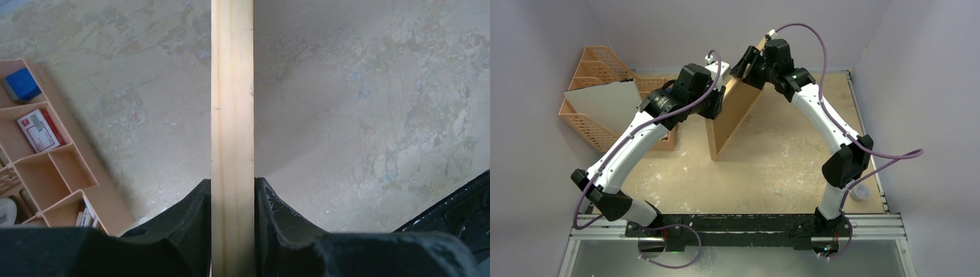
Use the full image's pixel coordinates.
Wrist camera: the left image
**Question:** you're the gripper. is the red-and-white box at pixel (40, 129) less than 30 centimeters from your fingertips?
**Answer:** No

